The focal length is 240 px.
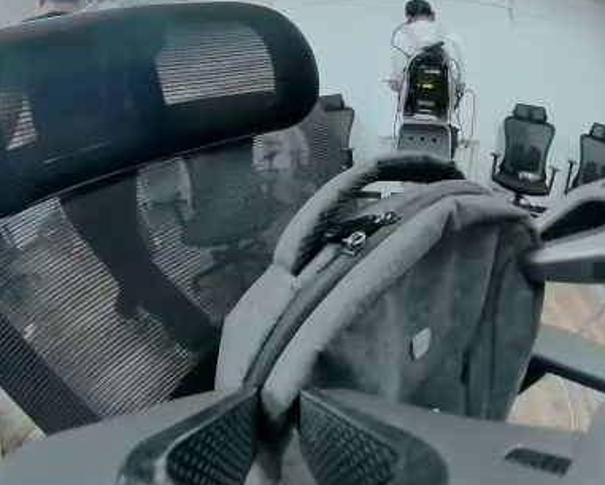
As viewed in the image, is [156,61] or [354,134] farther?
[354,134]

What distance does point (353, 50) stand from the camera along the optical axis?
2.233 m

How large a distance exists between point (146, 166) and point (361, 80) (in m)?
2.834

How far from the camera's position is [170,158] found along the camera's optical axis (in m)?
0.232

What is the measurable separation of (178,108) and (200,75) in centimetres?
4.2

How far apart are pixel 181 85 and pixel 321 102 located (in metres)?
2.678

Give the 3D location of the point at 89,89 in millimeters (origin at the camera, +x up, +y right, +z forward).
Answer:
(139, -178, 145)

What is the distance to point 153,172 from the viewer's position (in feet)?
0.722

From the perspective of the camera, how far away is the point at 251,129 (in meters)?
0.275

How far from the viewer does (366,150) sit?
8.787 feet

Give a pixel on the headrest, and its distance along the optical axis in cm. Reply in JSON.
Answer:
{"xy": [135, 94], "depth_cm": 17.6}

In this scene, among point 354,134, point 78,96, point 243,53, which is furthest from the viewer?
point 354,134

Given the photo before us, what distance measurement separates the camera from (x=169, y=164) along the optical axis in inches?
9.11

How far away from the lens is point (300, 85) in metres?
0.263

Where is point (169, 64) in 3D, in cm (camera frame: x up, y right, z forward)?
(17.6, -12.3, 18.5)

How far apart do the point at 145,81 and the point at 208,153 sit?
10.2cm

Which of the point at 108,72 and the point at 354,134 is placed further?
the point at 354,134

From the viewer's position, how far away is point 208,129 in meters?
0.240
